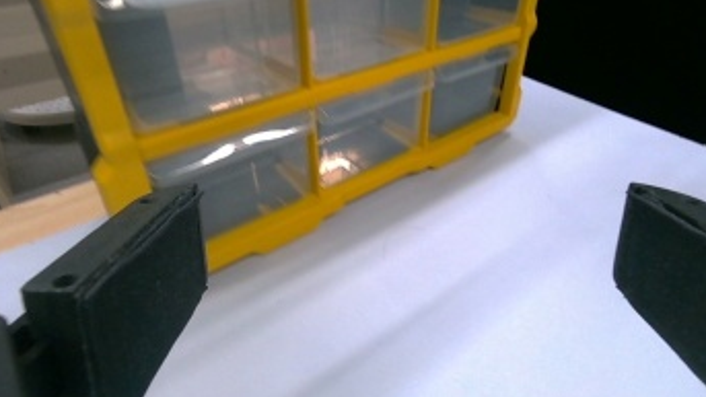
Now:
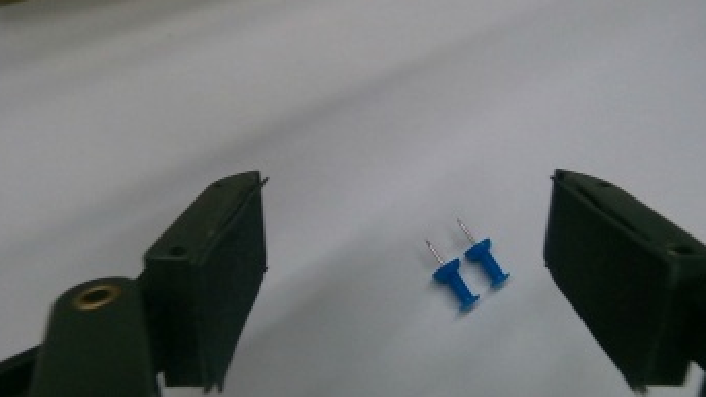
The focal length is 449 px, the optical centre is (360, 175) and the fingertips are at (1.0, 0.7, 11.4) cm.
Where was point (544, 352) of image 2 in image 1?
out of view
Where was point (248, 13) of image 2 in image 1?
[323, 279]
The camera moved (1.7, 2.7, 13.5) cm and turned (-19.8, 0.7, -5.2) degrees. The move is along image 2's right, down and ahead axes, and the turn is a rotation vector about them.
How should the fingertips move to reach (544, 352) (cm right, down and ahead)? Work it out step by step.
Same point in image 1: out of view, so can't triangulate
Depth ~ 12.2 cm
Right of the camera = (x - centre x) * depth / focal length = (544 - 360) * 12.2 / 449 = 5.0 cm
Down from the camera = (y - centre y) * depth / focal length = (352 - 175) * 12.2 / 449 = 4.8 cm
From the fingertips = (right, down, depth) - fingertips = (5.0, 4.8, 12.2) - (1.0, 0.7, 11.4) = (4.0, 4.1, 0.8) cm
Between the fingers? no
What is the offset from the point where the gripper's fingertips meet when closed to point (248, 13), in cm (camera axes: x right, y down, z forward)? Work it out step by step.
Same point in image 1: (323, 279)
Lens distortion: small
With the camera's turn undone = (323, 279) rotated by (19.8, -0.7, 5.2) degrees = (316, 118)
Shift in y = 118 - 13 = 105 px
Pixels from centre = 118 - 175 = -57 px
Depth = (focal length * move down - pixels from centre * move ahead) / shift = (449 * 2.7 - (-57) * 13.5) / 105 = (1212.3 - (-769.5)) / 105 = 1981.8 / 105 = 18.9 cm
Right of the camera = (x - centre x) * depth / focal length = (248 - 360) * 18.9 / 449 = -4.7 cm
Down from the camera = (y - centre y) * depth / focal length = (13 - 175) * 18.9 / 449 = -6.8 cm
From the fingertips = (right, down, depth) - fingertips = (-4.7, -6.8, 18.9) - (1.0, 0.7, 11.4) = (-5.7, -7.5, 7.5) cm
Between the fingers? no
